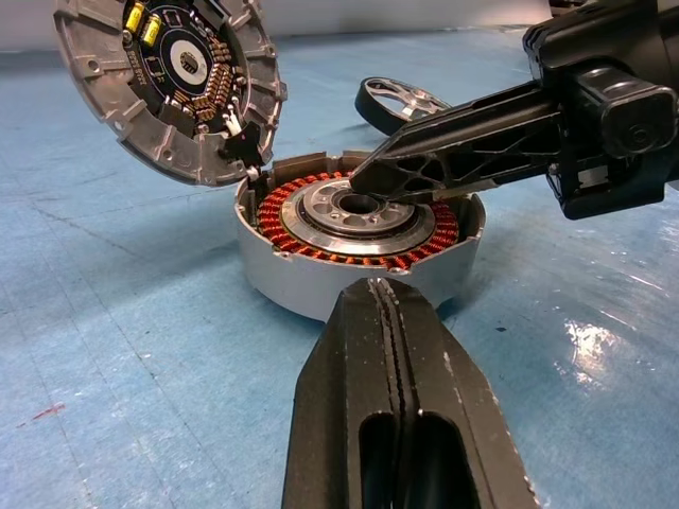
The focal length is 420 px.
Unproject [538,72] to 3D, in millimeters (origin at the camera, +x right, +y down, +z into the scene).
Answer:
(61, -58, 128)

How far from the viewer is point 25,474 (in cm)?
10.1

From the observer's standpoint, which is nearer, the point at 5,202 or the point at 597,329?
the point at 597,329

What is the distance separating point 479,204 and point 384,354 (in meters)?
0.10

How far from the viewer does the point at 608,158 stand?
0.12 meters

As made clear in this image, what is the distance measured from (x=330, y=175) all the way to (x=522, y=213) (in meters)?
0.11

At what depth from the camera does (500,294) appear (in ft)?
0.56

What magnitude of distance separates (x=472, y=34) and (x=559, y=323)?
93.2 centimetres

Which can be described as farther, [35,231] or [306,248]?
[35,231]

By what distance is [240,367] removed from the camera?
0.432 ft

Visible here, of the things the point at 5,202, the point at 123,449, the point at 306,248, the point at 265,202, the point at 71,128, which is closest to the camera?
the point at 123,449

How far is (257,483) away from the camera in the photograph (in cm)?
10.2

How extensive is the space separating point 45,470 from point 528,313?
16.0 cm

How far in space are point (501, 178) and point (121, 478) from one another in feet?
0.45

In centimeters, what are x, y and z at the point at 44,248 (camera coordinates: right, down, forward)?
(-12.7, -0.4, 17.6)

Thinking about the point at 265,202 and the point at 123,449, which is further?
the point at 265,202

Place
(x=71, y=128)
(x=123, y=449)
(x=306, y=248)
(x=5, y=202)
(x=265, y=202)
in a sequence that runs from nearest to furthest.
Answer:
(x=123, y=449) → (x=306, y=248) → (x=265, y=202) → (x=5, y=202) → (x=71, y=128)

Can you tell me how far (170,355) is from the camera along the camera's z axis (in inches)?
5.25

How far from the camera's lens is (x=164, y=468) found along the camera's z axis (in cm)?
10.4

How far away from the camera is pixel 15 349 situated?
131 millimetres

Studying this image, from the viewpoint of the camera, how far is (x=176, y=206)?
0.21 metres

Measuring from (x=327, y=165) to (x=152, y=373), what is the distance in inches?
4.49

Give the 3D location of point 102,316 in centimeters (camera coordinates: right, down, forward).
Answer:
(-8.4, 2.1, 14.6)
